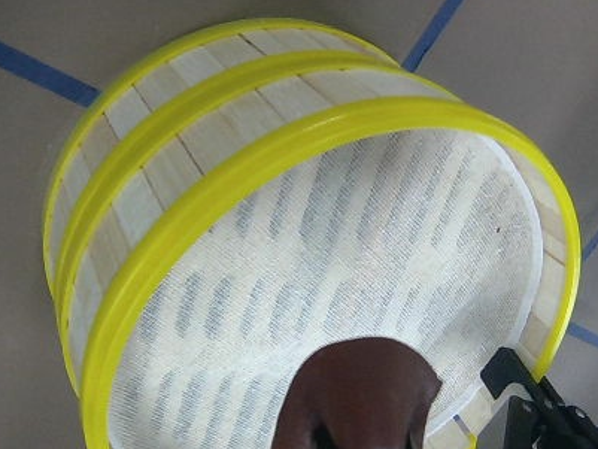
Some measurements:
Between pixel x=316, y=194 and pixel x=510, y=330, the greater distance from the camera belongs to pixel x=510, y=330.
Pixel x=510, y=137 has a depth from the camera of 0.265 m.
Looking through the camera, pixel x=421, y=227 is about 0.308 m away.
The direct distance between pixel x=510, y=137 and pixel x=316, y=194 works out to 0.078 m.
For pixel x=548, y=2 versus pixel x=85, y=20, closer to the camera is pixel x=85, y=20.
Seen from the camera, pixel x=340, y=337 lies at a depth of 0.322 m.
